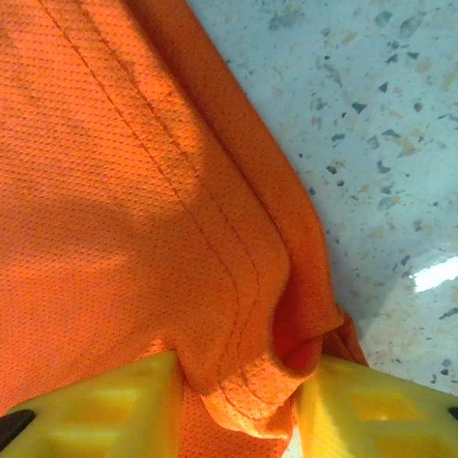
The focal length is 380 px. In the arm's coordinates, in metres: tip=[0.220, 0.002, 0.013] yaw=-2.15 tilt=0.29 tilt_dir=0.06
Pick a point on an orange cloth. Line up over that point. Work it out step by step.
Orange cloth: pixel (118, 215)
Going straight down, the gripper lands at: (238, 370)
Offset right in the image ≈ -0.029 m
Offset up in the image ≈ 0.037 m
Image right, in the arm's axes = (cos(yaw), sin(yaw)) = (cos(-2.15), sin(-2.15)) = (-0.547, -0.837)
Image up, in the arm's axes = (-sin(yaw), cos(yaw)) = (0.837, -0.547)
Move = offset right × image right + offset up × image up = -0.029 × (-0.547, -0.837) + 0.037 × (0.837, -0.547) = (0.047, 0.004) m
New position = tip + move = (0.220, 0.002) + (0.047, 0.004) = (0.267, 0.006) m
Length of the move = √(0.047² + 0.004²) = 0.047 m
Already lined up (within 0.02 m)? 0.047 ≥ 0.02, so no
